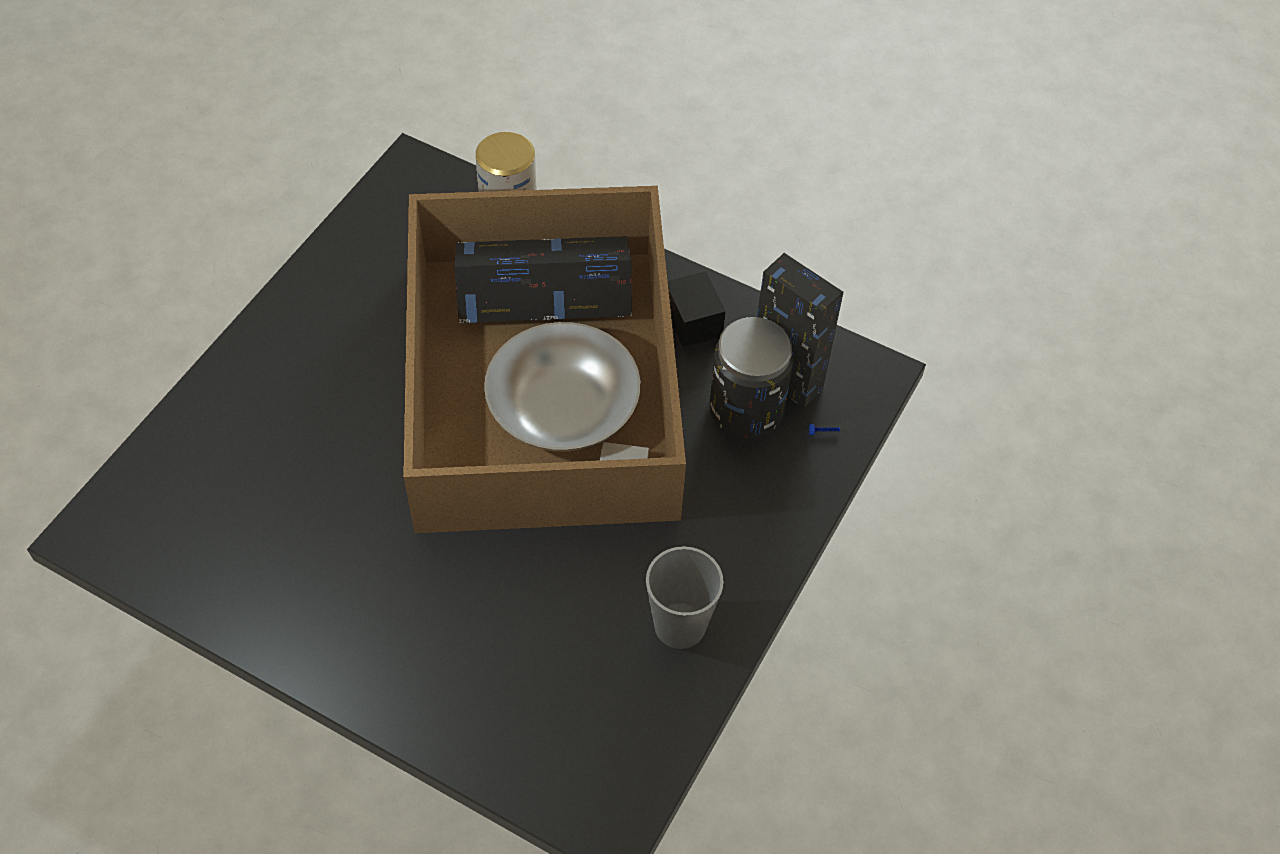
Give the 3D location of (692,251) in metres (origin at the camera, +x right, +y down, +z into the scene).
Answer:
(0.106, -0.355, 3.093)

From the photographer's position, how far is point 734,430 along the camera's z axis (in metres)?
1.785

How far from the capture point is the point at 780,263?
5.592 ft

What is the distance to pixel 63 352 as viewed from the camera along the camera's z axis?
2918 mm

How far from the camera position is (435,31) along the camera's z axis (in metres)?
3.432

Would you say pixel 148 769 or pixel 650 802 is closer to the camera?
pixel 650 802

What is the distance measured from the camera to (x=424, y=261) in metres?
1.911

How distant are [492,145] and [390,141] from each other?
140.9 cm

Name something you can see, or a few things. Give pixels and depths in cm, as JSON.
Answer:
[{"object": "jar", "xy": [751, 377], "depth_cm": 169.7}, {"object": "box", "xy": [802, 321], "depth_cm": 170.9}]

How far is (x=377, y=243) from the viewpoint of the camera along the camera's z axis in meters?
1.951

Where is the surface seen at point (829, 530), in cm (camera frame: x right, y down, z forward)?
(21.5, 11.7, 173.3)

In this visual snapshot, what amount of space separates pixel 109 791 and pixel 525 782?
1167 millimetres

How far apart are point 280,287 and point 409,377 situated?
315 mm

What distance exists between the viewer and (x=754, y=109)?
3.320 m

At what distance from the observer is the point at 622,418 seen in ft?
5.808

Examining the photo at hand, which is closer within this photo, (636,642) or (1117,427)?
(636,642)

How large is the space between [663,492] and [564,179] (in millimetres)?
1633

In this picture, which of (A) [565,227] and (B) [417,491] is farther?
(A) [565,227]
